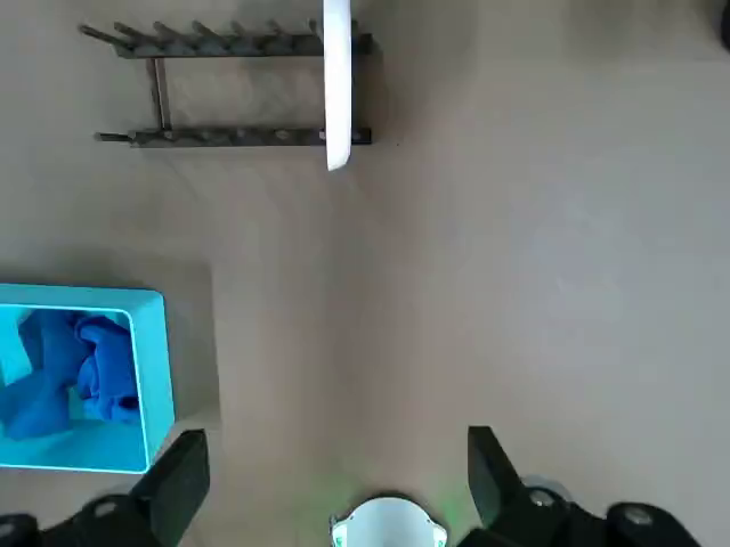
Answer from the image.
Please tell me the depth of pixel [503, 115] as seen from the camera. ~21.7 inches
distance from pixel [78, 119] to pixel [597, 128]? ~26.2 inches
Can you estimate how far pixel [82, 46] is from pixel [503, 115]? ~20.9 inches
